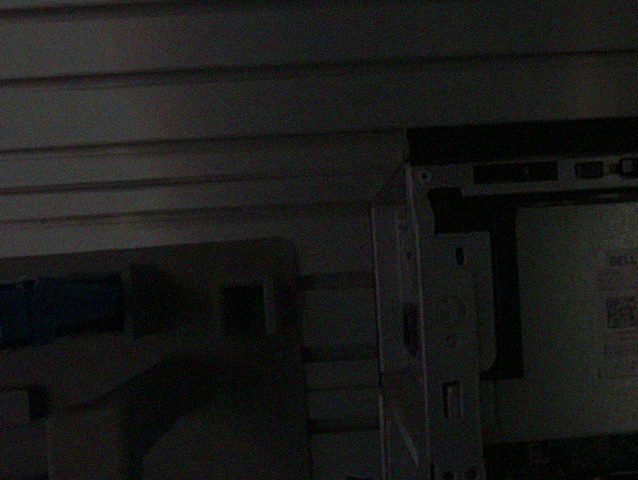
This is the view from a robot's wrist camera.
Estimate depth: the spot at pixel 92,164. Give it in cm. 37.9 cm
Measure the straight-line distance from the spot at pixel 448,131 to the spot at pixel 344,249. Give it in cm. 17.5 cm
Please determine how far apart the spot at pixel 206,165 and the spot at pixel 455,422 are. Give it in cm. 22.7 cm
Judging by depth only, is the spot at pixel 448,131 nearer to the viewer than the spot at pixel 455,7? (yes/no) yes
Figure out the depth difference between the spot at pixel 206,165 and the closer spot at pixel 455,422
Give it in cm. 17.8 cm
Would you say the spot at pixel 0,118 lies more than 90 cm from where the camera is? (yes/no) no
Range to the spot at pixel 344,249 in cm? 37.6 cm
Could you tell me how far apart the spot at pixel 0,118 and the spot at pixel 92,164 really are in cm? 5.8 cm
